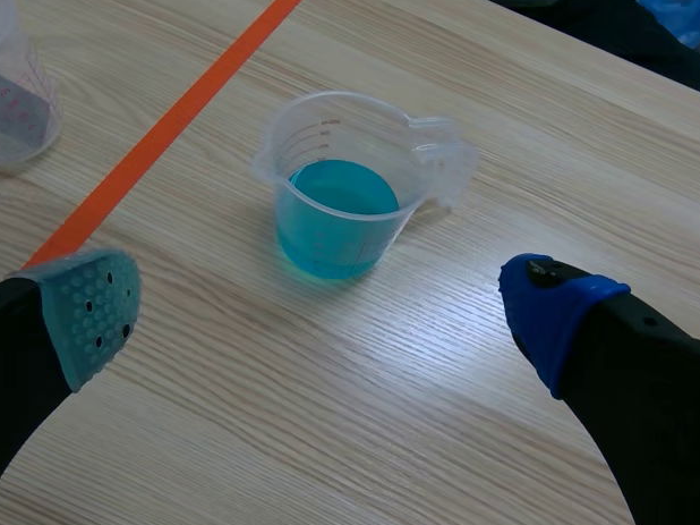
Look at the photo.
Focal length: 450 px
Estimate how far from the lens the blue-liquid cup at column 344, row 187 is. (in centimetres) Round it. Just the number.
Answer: 29
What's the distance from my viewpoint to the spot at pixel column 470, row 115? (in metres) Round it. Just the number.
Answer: 0.38
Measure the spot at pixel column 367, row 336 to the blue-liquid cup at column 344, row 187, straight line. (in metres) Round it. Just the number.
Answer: 0.10
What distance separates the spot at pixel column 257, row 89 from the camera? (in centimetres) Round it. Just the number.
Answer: 36
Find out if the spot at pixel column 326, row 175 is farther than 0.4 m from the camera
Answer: no
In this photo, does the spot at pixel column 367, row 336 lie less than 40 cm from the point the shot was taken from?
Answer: yes
